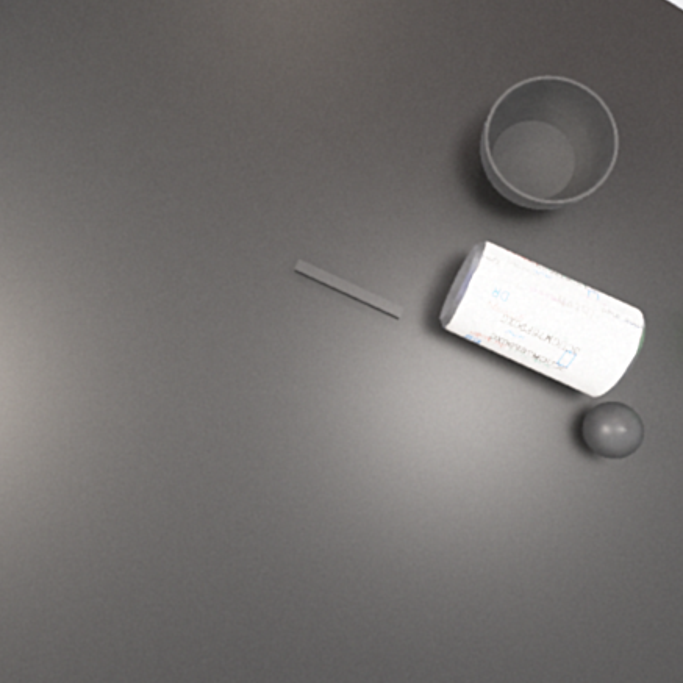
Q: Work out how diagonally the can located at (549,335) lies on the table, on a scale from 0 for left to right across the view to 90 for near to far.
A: about 25°
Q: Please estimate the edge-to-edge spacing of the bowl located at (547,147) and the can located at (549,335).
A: about 37 mm
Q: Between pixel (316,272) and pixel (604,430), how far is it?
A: about 227 mm
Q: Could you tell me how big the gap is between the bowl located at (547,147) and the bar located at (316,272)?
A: about 107 mm
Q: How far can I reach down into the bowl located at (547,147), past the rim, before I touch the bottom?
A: about 41 mm
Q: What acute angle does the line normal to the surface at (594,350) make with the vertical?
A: about 22°
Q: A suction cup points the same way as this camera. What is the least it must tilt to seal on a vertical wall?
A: about 83°
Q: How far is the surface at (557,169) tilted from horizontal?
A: about 0°
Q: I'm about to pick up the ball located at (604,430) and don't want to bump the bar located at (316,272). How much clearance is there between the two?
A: about 147 mm
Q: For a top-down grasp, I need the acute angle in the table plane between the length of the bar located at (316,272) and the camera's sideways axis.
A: about 25°
